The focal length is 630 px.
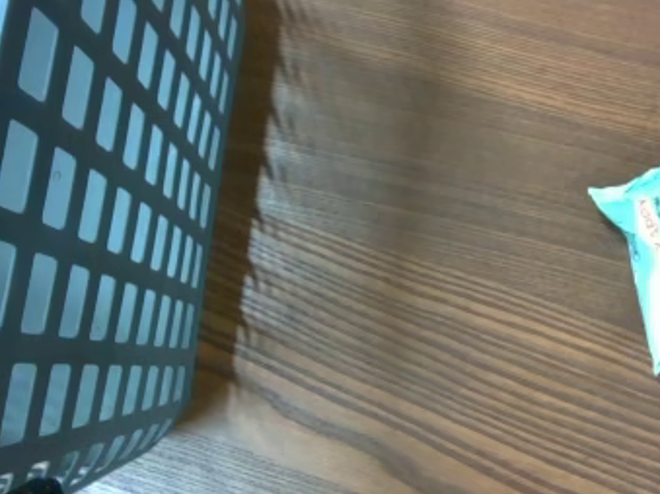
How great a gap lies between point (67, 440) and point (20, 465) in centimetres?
3.1

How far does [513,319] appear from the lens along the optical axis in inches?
15.37

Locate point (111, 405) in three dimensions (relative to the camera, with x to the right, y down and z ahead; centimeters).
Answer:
(-9.7, 7.1, 28.6)

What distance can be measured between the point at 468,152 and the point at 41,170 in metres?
0.282

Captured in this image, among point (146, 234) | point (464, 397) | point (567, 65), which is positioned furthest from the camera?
point (567, 65)

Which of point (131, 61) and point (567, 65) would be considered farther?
point (567, 65)

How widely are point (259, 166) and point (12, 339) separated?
26.1 cm

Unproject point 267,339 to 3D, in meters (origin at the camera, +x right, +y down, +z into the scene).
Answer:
(-0.040, 0.061, 0.418)

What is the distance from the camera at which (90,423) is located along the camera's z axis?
10.49 inches

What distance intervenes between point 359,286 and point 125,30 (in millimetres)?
216

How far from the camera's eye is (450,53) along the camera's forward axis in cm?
43.8

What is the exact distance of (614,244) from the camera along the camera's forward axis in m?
0.389

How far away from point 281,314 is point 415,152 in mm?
140

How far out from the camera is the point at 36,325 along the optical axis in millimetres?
217

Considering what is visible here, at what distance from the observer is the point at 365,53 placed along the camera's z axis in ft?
1.475

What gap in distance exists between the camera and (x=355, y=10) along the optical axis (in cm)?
45.8

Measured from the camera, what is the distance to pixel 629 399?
14.43 inches

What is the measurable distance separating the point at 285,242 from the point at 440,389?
0.142m

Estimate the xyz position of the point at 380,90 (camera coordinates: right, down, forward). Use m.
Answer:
(0.036, -0.107, 0.441)

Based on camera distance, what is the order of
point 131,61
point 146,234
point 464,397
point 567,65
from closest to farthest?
1. point 131,61
2. point 146,234
3. point 464,397
4. point 567,65

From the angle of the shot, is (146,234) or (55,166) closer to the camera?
(55,166)

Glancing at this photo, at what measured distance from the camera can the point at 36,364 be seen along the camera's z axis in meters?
0.220

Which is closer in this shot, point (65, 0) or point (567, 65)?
point (65, 0)
